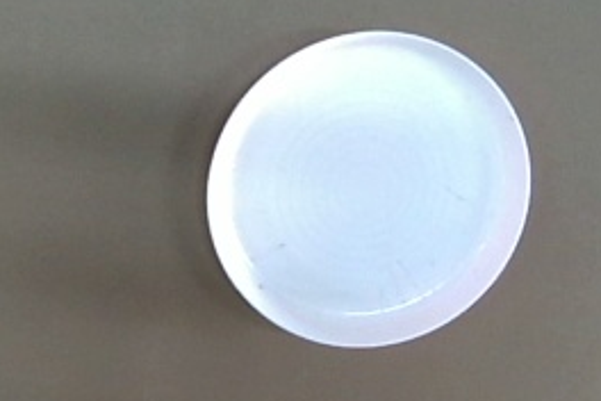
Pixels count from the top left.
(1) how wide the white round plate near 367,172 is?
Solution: 18.5 cm.
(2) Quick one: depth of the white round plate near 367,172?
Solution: 50.7 cm.
